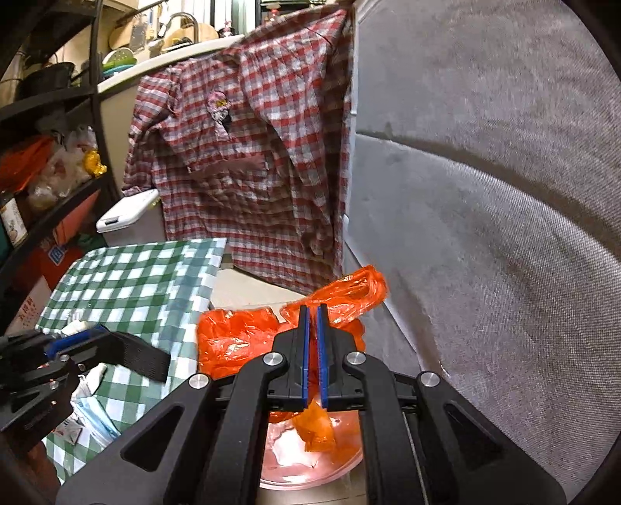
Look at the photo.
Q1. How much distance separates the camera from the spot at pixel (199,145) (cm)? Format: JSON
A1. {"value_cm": 62.7}

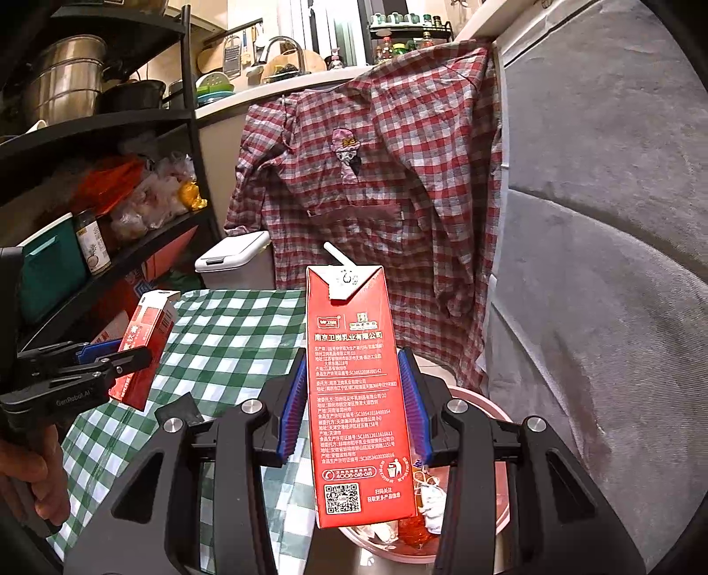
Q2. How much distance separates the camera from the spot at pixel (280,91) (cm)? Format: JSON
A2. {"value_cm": 64.3}

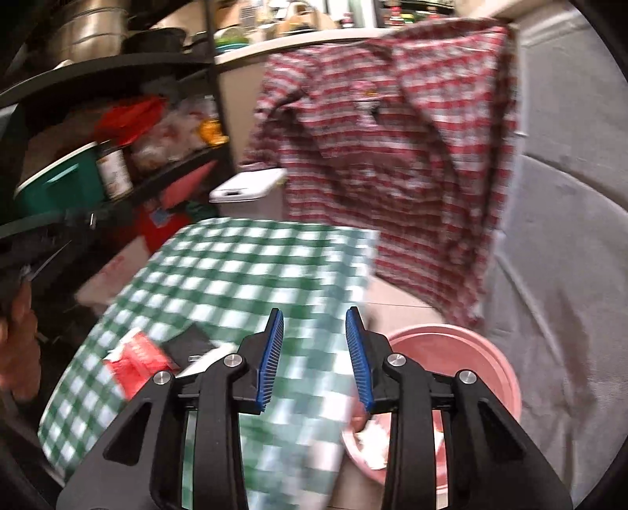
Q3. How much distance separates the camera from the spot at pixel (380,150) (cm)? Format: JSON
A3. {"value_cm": 58.4}

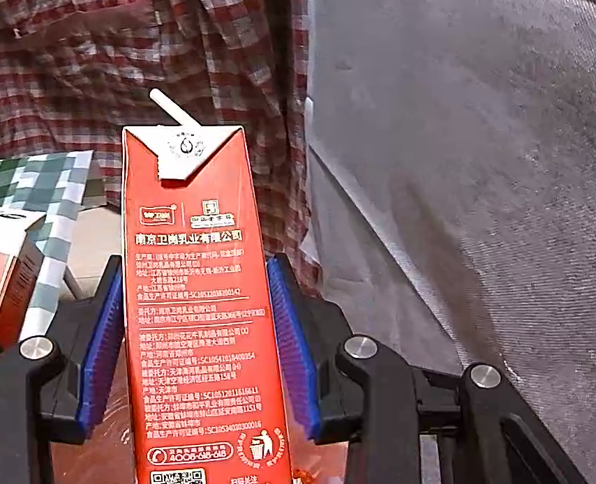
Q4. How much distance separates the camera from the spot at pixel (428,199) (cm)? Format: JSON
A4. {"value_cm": 23.9}

